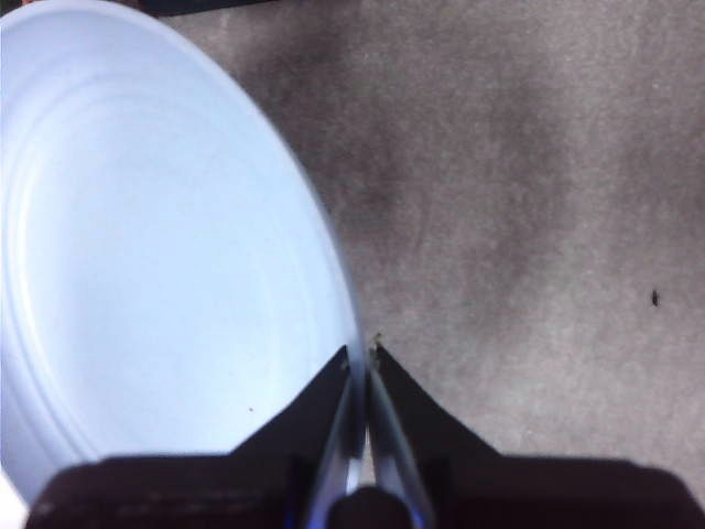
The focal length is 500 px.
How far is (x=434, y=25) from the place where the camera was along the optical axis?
0.226 m

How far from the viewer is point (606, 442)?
196 millimetres

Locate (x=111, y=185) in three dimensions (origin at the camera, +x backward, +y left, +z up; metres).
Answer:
(-0.176, 0.088, 0.027)

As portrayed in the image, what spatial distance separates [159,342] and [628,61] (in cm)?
20.6

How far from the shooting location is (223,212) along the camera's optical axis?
161mm

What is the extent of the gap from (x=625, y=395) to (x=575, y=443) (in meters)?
0.028

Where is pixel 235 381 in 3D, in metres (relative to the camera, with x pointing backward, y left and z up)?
(-0.171, 0.043, -0.041)

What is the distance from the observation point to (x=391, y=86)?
0.771 feet

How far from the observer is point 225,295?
168 mm

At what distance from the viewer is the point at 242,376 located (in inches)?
6.68

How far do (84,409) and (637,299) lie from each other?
222 millimetres

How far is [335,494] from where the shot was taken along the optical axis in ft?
0.315

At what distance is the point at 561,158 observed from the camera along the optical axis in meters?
0.202

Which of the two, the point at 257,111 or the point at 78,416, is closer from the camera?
the point at 257,111

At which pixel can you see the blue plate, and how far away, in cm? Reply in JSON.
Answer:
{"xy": [153, 244], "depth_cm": 17.4}

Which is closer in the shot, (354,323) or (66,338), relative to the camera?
(354,323)

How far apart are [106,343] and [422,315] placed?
0.132 metres

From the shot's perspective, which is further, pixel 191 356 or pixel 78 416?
pixel 78 416
